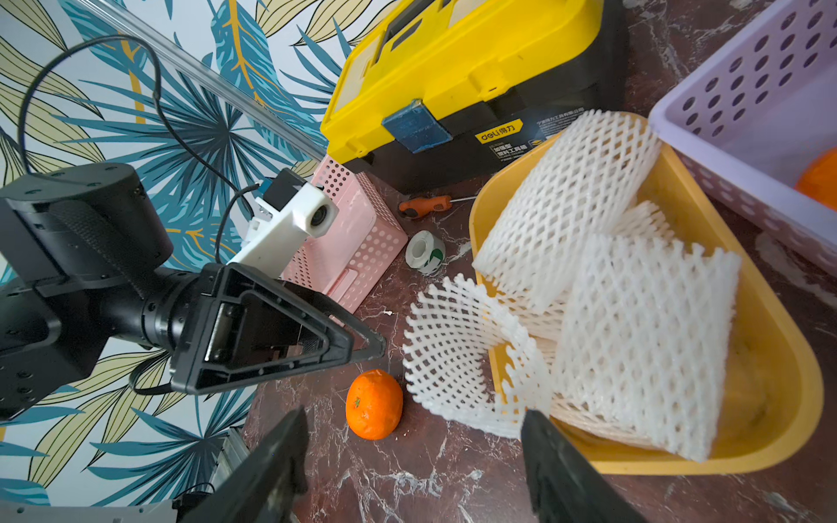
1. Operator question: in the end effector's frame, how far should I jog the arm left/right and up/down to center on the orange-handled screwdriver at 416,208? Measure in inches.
0.2 in right, 2.1 in down
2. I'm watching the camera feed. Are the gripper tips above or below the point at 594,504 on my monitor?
above
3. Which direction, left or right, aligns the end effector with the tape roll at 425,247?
right
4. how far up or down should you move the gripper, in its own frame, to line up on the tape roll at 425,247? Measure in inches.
3.6 in down
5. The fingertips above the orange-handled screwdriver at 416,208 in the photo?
no
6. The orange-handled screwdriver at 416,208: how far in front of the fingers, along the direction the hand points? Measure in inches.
15.0 in
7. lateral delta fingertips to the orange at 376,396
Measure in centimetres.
4.3 cm left
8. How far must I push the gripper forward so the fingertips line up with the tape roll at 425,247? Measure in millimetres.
325 mm
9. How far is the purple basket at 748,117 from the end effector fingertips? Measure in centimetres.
32.2 cm
